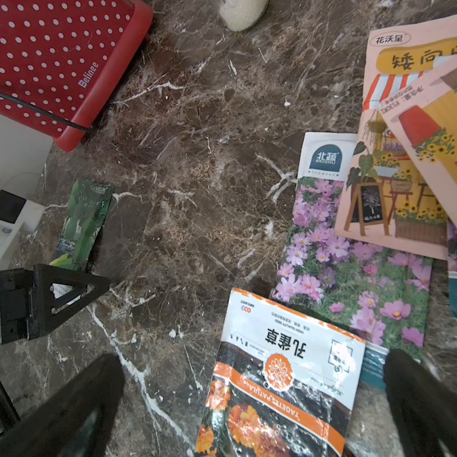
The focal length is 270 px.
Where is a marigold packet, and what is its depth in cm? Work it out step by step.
Pixel: (284, 383)
Edge pixels: (213, 371), (352, 403)
Size in pixels = sqrt((352 - 213)^2 + (403 - 371)^2) = 143 px
True size ≈ 11.1 cm
Depth = focal length * true size / size in pixels = 270 * 11.1 / 143 = 21.0 cm
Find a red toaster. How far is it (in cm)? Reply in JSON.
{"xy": [47, 31], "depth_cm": 38.4}
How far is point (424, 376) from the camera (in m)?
0.078
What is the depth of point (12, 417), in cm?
41.4
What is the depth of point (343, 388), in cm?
18.4
